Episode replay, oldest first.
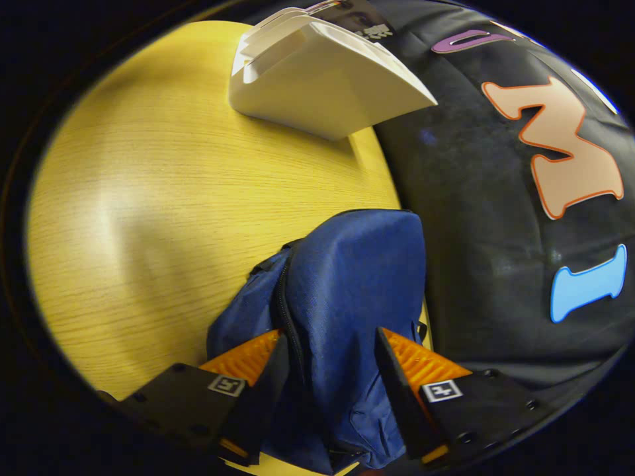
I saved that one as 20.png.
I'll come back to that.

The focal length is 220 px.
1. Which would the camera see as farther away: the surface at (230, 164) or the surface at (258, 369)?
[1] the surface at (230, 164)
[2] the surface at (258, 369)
[1]
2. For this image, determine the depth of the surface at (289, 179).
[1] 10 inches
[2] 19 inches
[1]
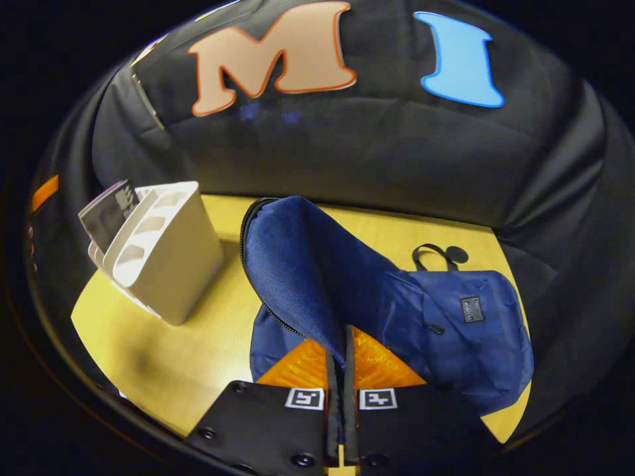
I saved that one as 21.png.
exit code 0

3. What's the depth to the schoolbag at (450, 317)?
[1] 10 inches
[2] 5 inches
[1]
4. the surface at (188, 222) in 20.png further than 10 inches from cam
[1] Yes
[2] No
[2]
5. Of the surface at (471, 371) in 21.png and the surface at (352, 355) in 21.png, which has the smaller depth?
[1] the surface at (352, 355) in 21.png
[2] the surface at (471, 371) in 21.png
[1]
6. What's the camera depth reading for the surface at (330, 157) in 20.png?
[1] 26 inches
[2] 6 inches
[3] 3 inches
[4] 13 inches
[4]
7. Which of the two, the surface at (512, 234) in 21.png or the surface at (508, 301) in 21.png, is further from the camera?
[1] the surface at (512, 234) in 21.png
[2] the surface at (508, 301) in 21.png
[1]
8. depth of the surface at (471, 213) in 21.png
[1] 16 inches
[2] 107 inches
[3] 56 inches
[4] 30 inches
[1]
